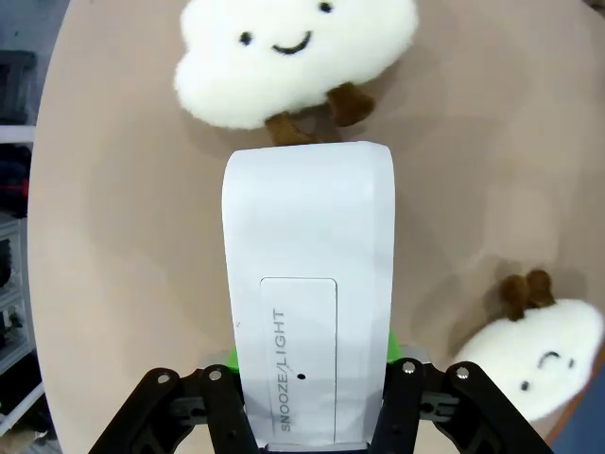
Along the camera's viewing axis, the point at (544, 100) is 14.6 cm out.
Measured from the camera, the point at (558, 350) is 13.6 cm away.
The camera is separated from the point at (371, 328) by 9.3 cm.
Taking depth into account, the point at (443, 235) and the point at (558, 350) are 9.1 cm apart.
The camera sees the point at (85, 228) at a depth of 17.4 cm.
